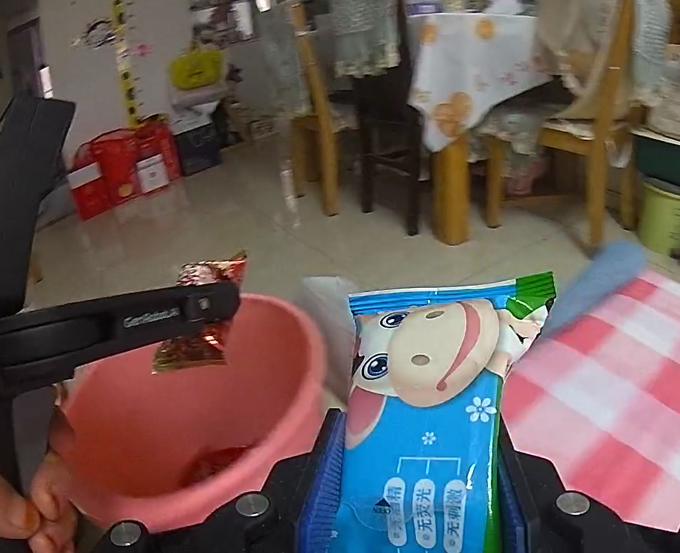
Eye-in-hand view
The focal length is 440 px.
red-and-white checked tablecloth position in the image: (x=664, y=446)
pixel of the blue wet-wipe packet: (x=427, y=446)
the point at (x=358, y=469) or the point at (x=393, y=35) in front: The point at (x=358, y=469)
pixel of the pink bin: (x=246, y=403)
